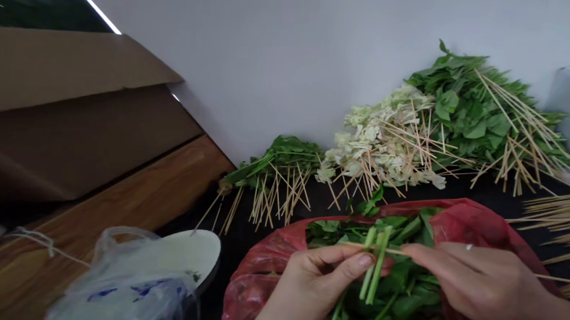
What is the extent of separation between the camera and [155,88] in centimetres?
70.0

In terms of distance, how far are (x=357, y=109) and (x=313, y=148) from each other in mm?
180

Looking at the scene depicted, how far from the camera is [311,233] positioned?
0.320 meters

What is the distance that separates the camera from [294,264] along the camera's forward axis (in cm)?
20.3

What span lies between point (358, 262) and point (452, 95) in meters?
0.422

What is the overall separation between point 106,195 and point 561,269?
76.0 cm

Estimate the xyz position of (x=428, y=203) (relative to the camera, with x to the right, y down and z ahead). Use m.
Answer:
(0.203, 0.082, 0.279)

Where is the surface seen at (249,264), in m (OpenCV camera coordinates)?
(-0.043, 0.177, 0.301)

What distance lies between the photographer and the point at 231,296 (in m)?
0.267

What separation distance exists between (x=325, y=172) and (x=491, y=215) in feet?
1.353

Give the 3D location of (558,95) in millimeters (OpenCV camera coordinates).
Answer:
(591, -196, 367)

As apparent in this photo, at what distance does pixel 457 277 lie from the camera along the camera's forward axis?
13.2cm

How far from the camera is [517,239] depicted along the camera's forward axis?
0.179 metres

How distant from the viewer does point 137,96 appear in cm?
64.2

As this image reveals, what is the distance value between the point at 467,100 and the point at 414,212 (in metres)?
0.335

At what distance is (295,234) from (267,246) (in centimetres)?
4.5

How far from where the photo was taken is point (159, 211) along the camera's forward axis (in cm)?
60.2

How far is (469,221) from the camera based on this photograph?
0.213m

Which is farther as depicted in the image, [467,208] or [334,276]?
[467,208]
